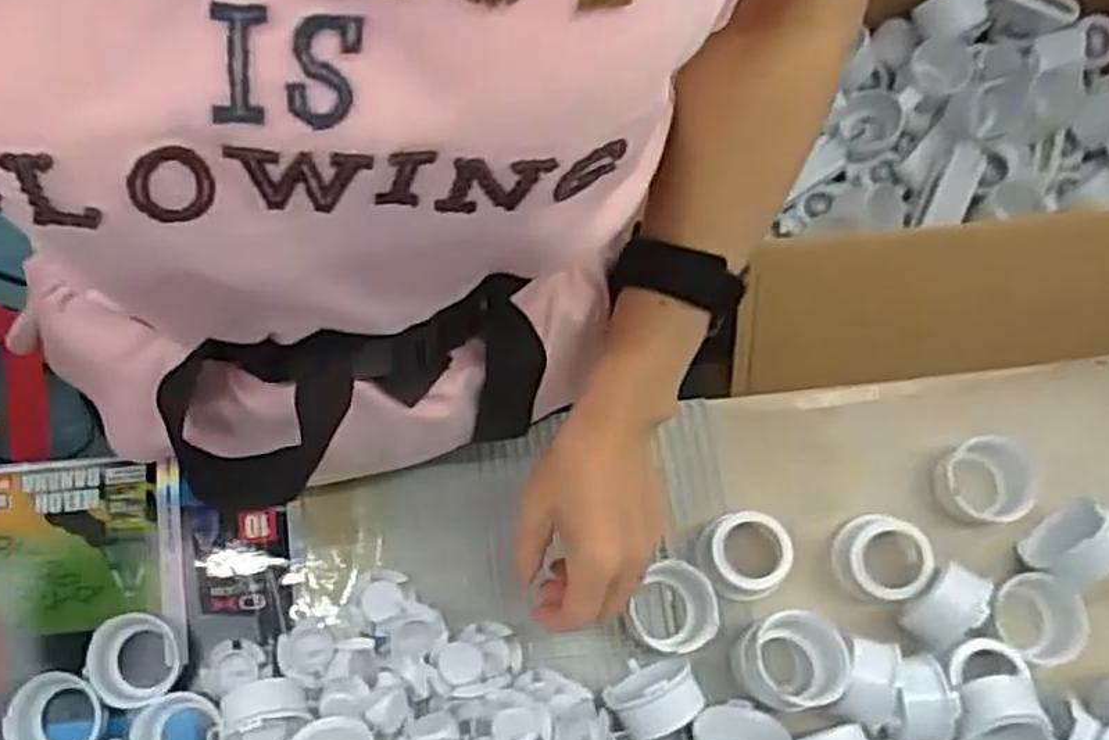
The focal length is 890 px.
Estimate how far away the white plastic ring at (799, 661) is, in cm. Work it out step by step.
Edge pixels: (732, 661), (851, 661)
Real span ≈ 7.1 cm
Span in pixels = 851 − 732 = 119 px
Depth = focal length × real span ÷ span in pixels = 890 × 7.1 ÷ 119 = 53.1 cm
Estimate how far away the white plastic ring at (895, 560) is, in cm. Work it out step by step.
Edge pixels: (829, 558), (935, 558)
Real span ≈ 6.5 cm
Span in pixels = 935 − 829 = 106 px
Depth = focal length × real span ÷ span in pixels = 890 × 6.5 ÷ 106 = 54.6 cm
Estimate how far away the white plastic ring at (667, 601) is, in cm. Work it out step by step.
Edge pixels: (624, 616), (721, 616)
Real span ≈ 6.0 cm
Span in pixels = 721 − 624 = 97 px
Depth = focal length × real span ÷ span in pixels = 890 × 6.0 ÷ 97 = 55.1 cm
